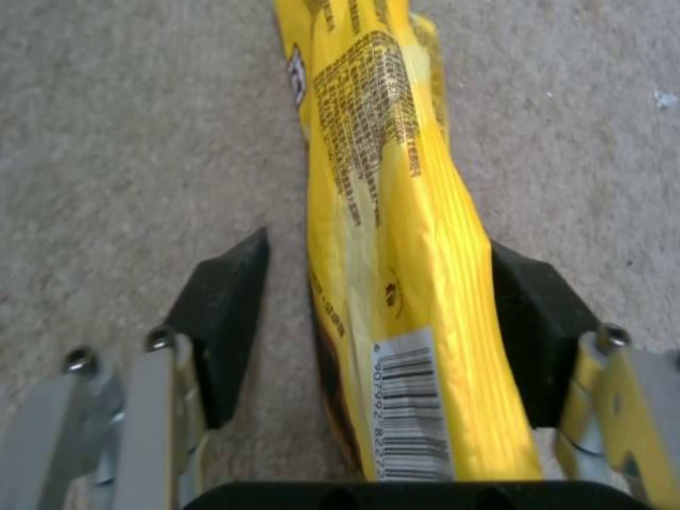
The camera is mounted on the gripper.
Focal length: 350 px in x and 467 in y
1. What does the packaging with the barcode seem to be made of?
It seems to be made of thin, flexible plastic film.
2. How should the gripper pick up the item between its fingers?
Close the fingers gently around its middle so the thin packaging doesn't tear or get crushed.
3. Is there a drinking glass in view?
No, there is no drinking glass in view.
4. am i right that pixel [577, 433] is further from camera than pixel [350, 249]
nope
